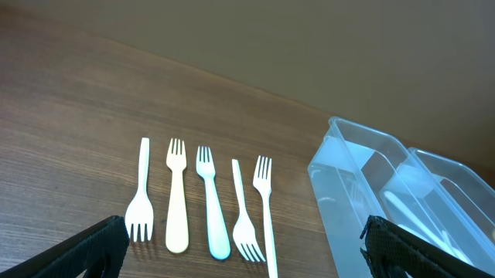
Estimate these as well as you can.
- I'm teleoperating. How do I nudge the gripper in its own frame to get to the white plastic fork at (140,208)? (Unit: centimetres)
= left: 11.1; down: 10.6; forward: 13.0
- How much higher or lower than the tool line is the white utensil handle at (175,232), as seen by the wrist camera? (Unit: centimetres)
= down: 12.4
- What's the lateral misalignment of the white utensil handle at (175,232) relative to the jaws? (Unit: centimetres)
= left: 7.3
